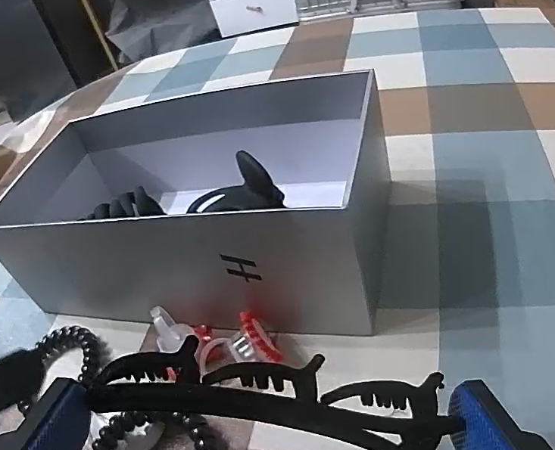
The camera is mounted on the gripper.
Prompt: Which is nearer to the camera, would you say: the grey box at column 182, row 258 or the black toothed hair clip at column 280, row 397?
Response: The black toothed hair clip.

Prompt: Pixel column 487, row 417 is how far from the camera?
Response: 0.087 m.

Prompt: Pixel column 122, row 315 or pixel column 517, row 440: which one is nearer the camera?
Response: Pixel column 517, row 440.

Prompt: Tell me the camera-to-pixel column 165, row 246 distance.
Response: 0.164 m.

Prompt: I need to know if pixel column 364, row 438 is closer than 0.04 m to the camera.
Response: No.

